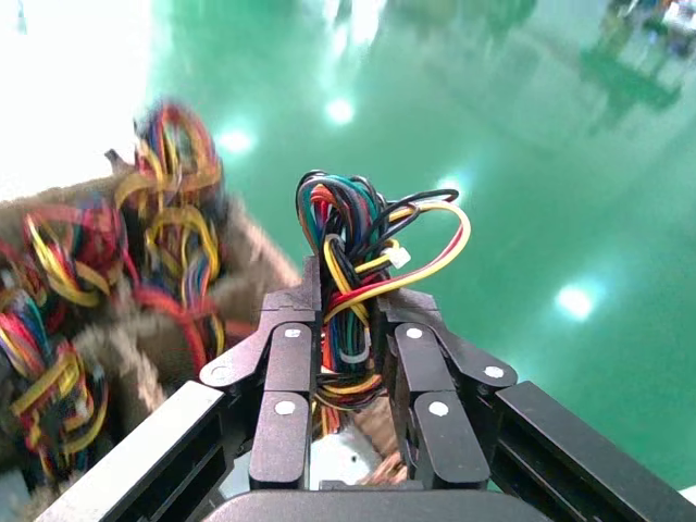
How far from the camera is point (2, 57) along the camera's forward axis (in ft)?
4.130

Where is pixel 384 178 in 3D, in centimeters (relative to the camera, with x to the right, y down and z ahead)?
(12.8, -29.3, 171.5)

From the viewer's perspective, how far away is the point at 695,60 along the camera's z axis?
324.9 centimetres

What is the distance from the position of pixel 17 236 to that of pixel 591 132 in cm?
253.7

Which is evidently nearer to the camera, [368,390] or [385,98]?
[368,390]

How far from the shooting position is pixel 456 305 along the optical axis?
1.425 meters

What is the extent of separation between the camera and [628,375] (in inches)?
55.35

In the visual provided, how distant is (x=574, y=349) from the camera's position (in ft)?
4.660

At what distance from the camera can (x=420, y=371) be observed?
10.0 cm

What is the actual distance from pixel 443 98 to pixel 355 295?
2.257m

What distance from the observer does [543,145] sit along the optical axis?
2.152m

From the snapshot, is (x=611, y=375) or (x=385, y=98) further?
(x=385, y=98)

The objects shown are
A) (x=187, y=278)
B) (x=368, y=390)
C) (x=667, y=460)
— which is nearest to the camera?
(x=368, y=390)

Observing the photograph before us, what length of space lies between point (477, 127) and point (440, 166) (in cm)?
40.8

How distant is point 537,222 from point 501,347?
2.037ft

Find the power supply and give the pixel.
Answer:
[330,461]

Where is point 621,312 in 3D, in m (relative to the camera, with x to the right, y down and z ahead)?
(0.873, 0.166, 1.573)

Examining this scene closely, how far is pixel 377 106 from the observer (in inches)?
79.51
